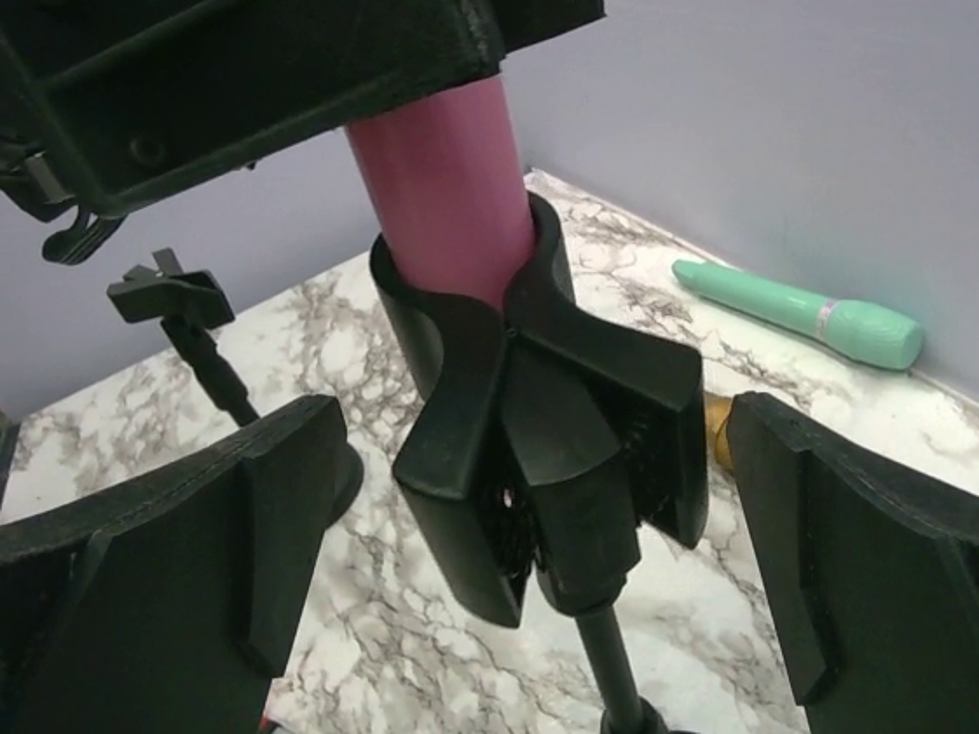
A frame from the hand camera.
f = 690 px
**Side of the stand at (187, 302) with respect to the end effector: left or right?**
left

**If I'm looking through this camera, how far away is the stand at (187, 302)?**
42.7 cm

